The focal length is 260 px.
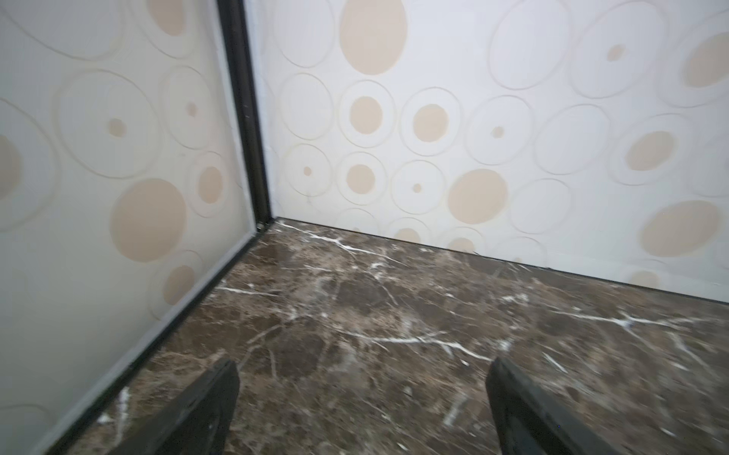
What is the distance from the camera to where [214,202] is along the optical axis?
0.45 m

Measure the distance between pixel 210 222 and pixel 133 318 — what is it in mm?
167

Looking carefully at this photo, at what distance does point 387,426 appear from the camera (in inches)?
10.06

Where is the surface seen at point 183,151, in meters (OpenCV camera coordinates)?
(-0.258, -0.104, 0.369)

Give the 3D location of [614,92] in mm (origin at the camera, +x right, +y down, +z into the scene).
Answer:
(365, -183, 367)

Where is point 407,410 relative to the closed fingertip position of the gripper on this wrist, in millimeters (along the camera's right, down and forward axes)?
(49, 129, 174)

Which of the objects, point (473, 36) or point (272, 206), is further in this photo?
point (272, 206)

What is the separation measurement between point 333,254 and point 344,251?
0.072 feet

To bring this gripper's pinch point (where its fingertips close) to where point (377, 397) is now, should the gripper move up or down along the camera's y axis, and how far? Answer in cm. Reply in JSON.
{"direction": "down", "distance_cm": 12.1}

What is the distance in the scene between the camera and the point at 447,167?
1.524 ft

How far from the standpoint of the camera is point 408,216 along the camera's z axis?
1.722 feet

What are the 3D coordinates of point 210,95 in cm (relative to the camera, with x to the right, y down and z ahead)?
(-23.8, -19.5, 40.1)

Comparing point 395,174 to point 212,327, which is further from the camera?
point 395,174

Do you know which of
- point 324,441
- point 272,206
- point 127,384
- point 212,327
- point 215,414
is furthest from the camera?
point 272,206

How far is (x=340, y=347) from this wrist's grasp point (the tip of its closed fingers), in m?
0.24

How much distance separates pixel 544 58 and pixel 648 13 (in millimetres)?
113

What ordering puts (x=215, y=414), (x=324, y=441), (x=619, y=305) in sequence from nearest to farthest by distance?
(x=215, y=414) → (x=324, y=441) → (x=619, y=305)

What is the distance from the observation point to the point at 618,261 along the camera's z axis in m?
0.48

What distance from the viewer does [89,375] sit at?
0.28 meters

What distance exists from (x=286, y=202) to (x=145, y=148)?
27.3cm

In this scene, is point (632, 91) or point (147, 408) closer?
point (147, 408)

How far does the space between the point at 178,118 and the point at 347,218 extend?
0.33 meters

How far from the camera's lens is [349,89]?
17.04 inches

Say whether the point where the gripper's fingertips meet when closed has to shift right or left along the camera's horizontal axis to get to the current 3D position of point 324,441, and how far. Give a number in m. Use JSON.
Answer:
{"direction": "left", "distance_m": 0.034}

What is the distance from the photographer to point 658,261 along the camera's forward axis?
0.47 m

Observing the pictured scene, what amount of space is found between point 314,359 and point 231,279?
0.614 ft

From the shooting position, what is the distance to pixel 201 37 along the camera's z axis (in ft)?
1.20
